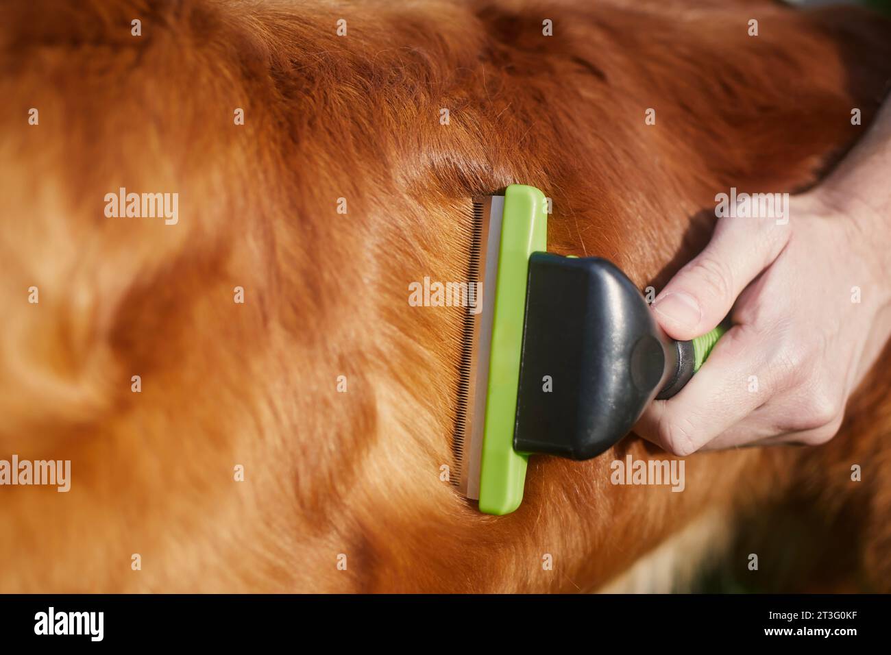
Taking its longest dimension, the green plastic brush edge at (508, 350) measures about 4.2 in.
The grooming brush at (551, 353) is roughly 4.0 in across.
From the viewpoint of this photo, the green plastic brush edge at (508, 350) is 15.2 in away.
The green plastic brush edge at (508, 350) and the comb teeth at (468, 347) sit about 0.8 in from each other.
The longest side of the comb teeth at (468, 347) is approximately 3.8 in.
